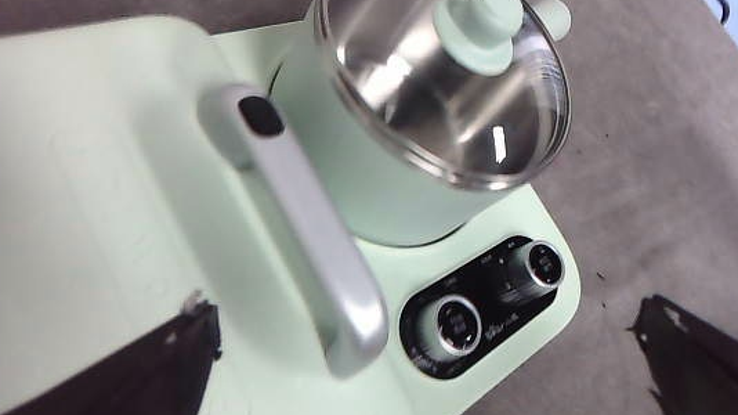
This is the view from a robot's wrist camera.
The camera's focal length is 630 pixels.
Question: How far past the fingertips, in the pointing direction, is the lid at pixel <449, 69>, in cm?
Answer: 23.3 centimeters

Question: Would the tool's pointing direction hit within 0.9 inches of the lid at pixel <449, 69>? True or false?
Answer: true

